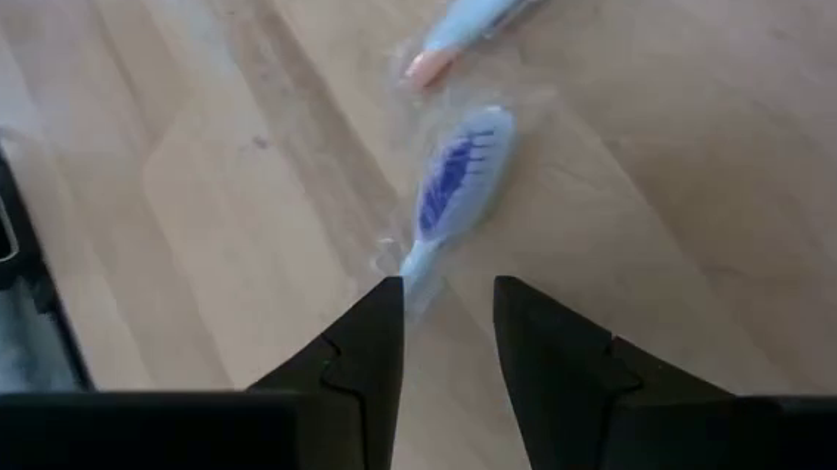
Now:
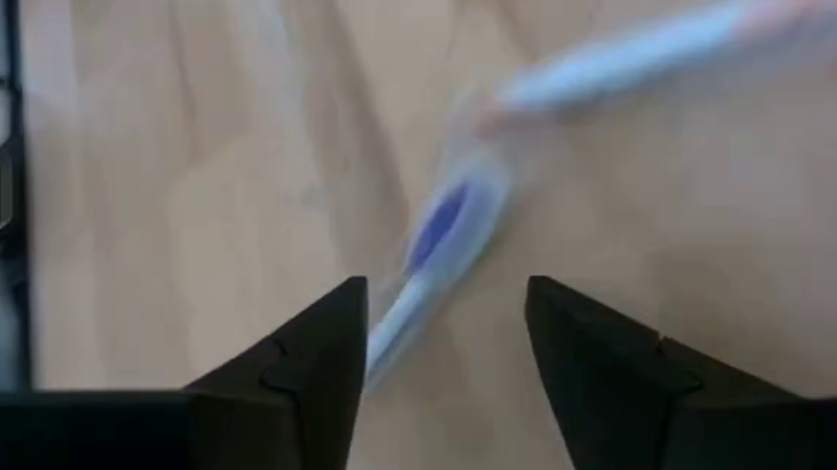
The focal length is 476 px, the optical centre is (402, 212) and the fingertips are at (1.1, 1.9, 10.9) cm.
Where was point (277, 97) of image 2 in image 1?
[208, 56]
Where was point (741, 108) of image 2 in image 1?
out of view
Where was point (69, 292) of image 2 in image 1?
[94, 300]
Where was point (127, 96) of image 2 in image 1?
[80, 101]
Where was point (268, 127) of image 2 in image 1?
[208, 87]
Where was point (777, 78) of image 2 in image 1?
out of view
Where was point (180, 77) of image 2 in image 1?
[118, 66]
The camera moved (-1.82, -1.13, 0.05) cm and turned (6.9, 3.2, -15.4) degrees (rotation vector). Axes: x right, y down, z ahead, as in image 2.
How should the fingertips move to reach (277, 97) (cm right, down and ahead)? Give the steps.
Same point in image 1: (208, 56)
Lens distortion: small
With the camera's turn undone = (208, 56) rotated by (-6.9, -3.2, 15.4) degrees = (225, 66)
Disparity in x = 225 − 277 = -52 px
Pixels from centre = 225 − 402 = -177 px
Depth = (focal length × move right − pixels from centre × move ahead) / disparity = (476 × (-1.82) − (-177) × 0.05) / (-52) = (-866.32 − (-8.85)) / (-52) = -857.47 / (-52) = 16.5 cm
Right of the camera = (x − centre x) × depth / focal length = (277 − 402) × 16.5 / 476 = -4.3 cm
Down from the camera = (y − centre y) × depth / focal length = (97 − 212) × 16.5 / 476 = -4.0 cm
From the fingertips = (right, down, depth) − fingertips = (-4.3, -4.0, 16.5) − (1.1, 1.9, 10.9) = (-5.4, -5.9, 5.6) cm
Would the fingertips close on that exact spot? no
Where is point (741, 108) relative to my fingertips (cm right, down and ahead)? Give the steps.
Same point in image 1: out of view, so can't triangulate
Depth by eye ≈ 9.6 cm
Right of the camera ≈ 7.0 cm
Down from the camera ≈ -2.1 cm
From the fingertips = (right, down, depth) − fingertips = (7.0, -2.1, 9.6) − (1.1, 1.9, 10.9) = (5.9, -4.0, -1.3) cm
Would the fingertips close on that exact spot? no
